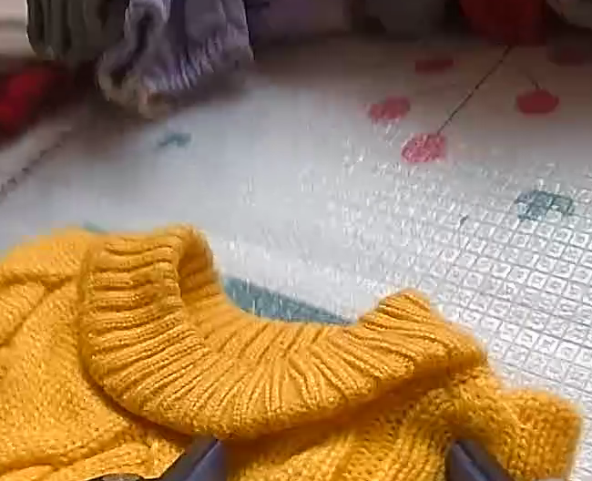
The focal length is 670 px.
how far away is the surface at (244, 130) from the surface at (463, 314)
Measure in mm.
I'd say 215 millimeters.
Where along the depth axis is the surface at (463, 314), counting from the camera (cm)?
About 26.7 centimeters.
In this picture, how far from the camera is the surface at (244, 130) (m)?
Somewhere near 0.429 meters.
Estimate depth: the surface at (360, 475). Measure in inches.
It's roughly 5.5 inches from the lens.
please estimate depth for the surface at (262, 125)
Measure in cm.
Depth: 42.8 centimeters.
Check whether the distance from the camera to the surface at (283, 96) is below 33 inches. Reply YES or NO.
YES.
